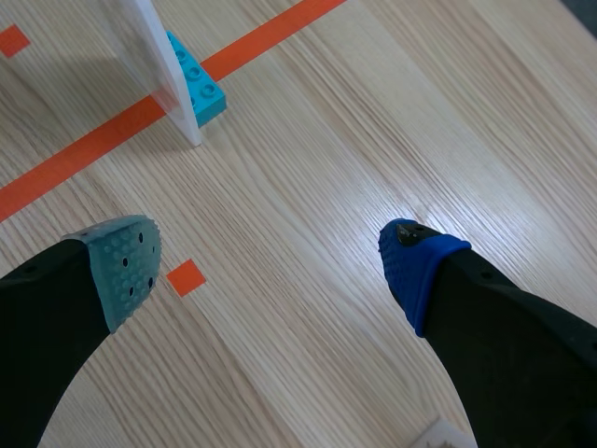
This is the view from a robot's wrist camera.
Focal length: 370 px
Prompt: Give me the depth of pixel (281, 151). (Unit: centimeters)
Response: 27.5

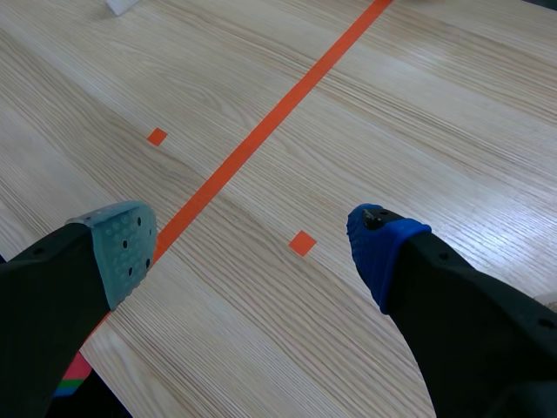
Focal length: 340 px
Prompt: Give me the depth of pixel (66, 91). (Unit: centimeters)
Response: 45.9

